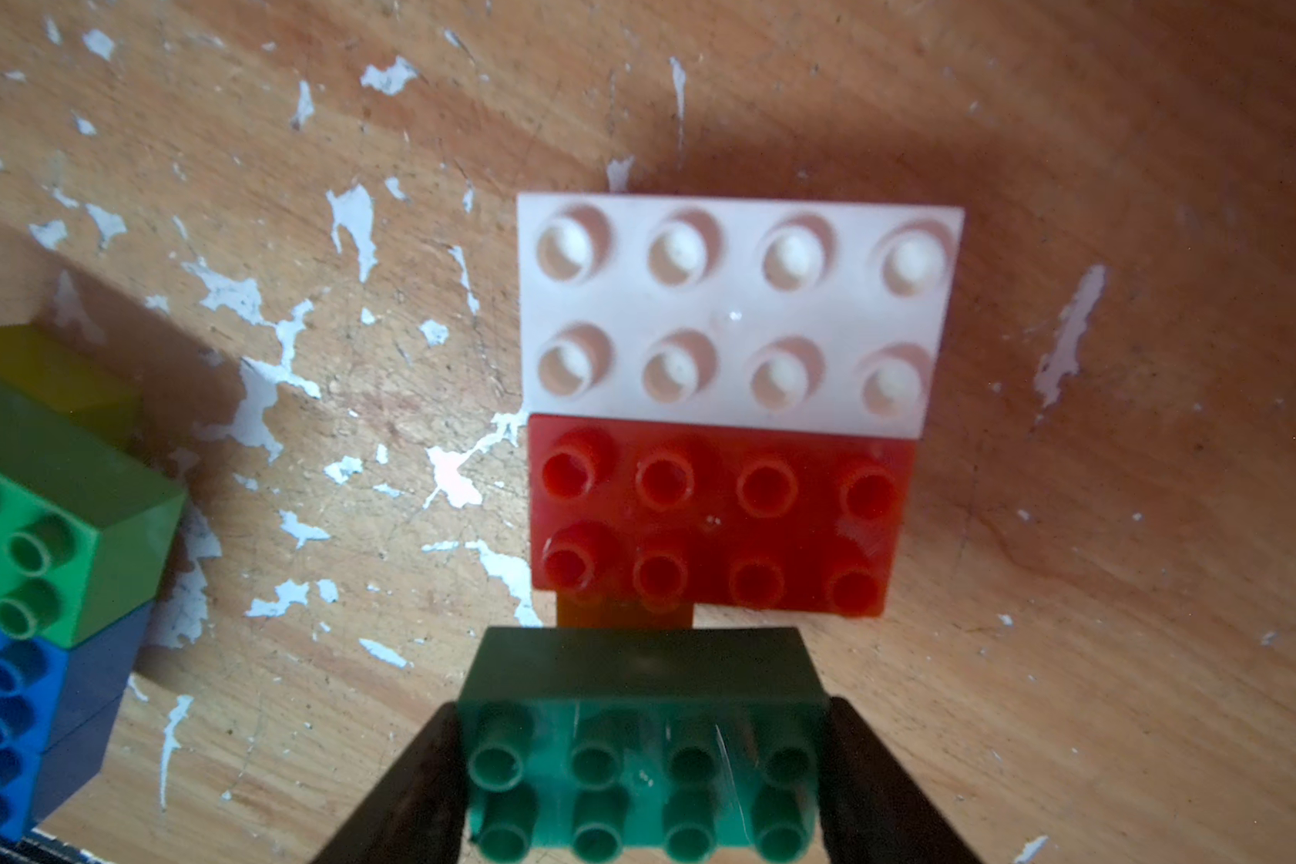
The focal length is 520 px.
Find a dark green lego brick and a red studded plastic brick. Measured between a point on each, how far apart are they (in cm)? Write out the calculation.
Dark green lego brick: pixel (632, 738), depth ≈ 8.6 cm
Red studded plastic brick: pixel (673, 513), depth ≈ 8.8 cm
Offset across the image ≈ 3.5 cm
Depth offset = 8.8 - 8.6 = 0.2 cm
Distance = √(offset across the image² + depth offset²) = √(3.5² + 0.2²) = 3.5 cm
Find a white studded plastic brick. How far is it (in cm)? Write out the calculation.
Location: (750, 314)
Edges: (521, 305), (942, 323)
Apparent span = √((942 - 521)² + (323 - 305)²) = 421 px
Real span ≈ 6.6 cm
Depth = focal length × real span / apparent span = 520 × 6.6 / 421 = 8.2 cm
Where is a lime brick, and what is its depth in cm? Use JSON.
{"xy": [31, 369], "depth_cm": 12.3}
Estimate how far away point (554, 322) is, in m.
0.083
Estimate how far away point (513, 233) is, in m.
0.118
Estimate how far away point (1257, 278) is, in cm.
10.7
